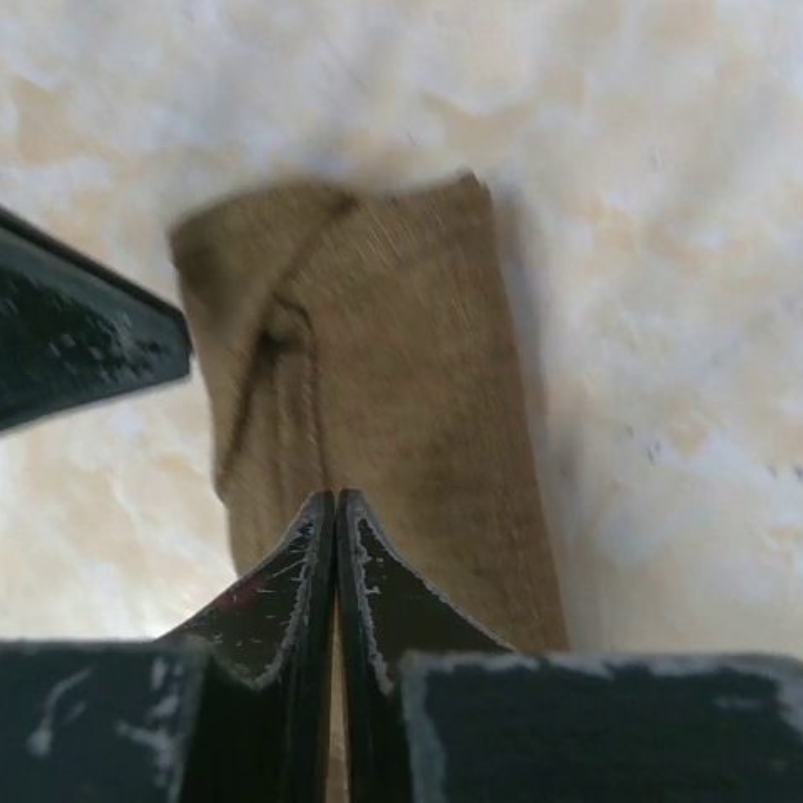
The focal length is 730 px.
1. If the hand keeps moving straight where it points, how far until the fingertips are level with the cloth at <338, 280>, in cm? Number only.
6
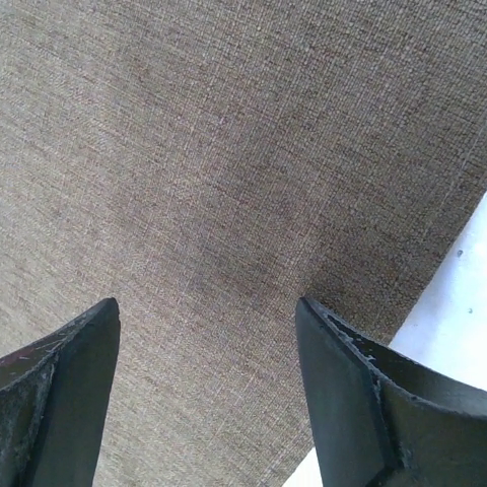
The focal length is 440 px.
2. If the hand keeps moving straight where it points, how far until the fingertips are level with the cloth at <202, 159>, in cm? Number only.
4
